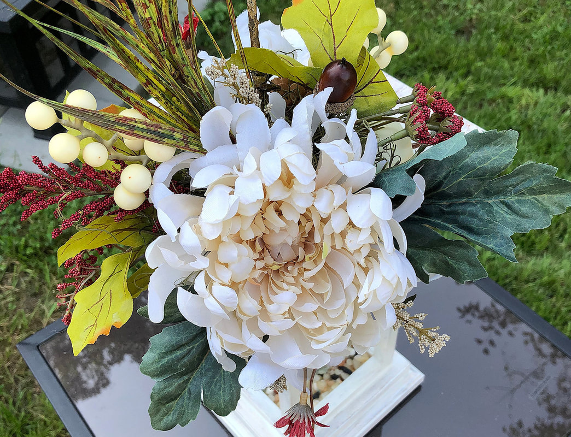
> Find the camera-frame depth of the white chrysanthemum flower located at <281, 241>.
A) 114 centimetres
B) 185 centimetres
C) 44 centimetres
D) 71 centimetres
C
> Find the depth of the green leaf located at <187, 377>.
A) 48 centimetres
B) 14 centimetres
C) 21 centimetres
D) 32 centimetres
A
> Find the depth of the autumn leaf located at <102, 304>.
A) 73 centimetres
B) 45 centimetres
B
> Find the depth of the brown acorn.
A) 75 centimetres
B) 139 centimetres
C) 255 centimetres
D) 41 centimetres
D
